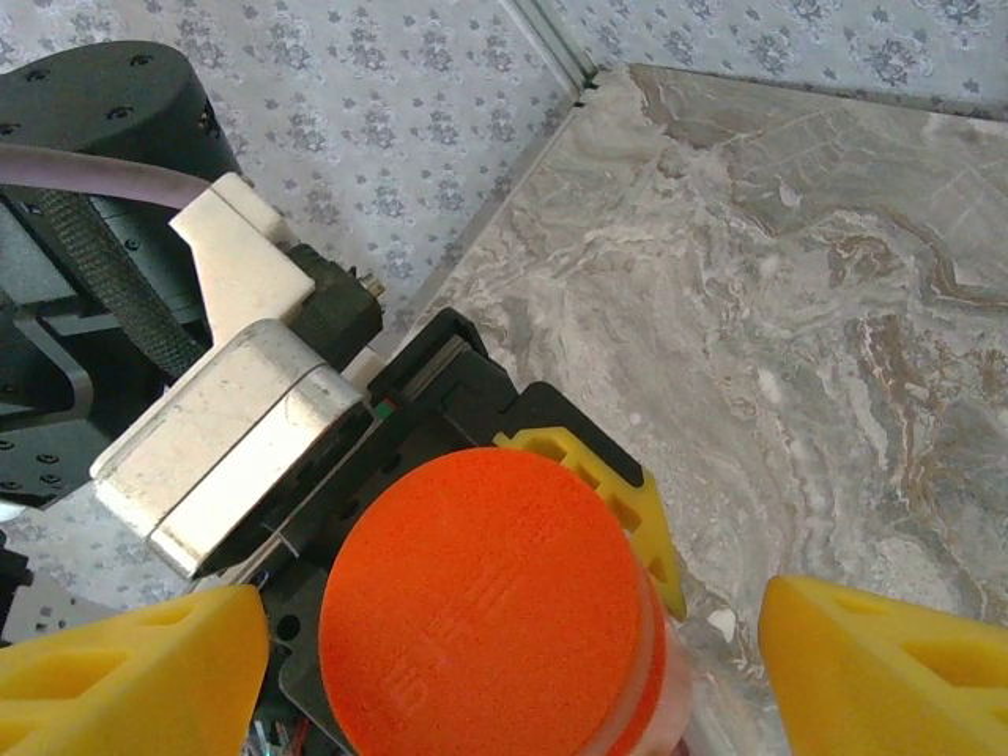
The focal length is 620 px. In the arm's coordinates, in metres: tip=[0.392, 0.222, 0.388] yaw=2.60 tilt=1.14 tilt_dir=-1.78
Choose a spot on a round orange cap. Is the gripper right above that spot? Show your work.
Round orange cap: at (481, 630)
Where the gripper would land: (513, 611)
Offset right in the picture ≈ -0.001 m
Offset up in the picture ≈ -0.004 m
Picture right, in the arm's axes = (cos(yaw), sin(yaw)) = (cos(2.60), sin(2.60)) = (-0.857, 0.516)
Picture up, in the arm's axes = (-sin(yaw), cos(yaw)) = (-0.516, -0.857)
Move = offset right · picture right + offset up · picture up = -0.001 · (-0.857, 0.516) + (-0.004) · (-0.516, -0.857) = (0.003, 0.003) m
Target = tip + move = (0.392, 0.222) + (0.003, 0.003) = (0.395, 0.225) m
Length of the move = √(0.003² + 0.003²) = 0.004 m
Lined up (within 0.02 m)? 0.004 < 0.02, so yes
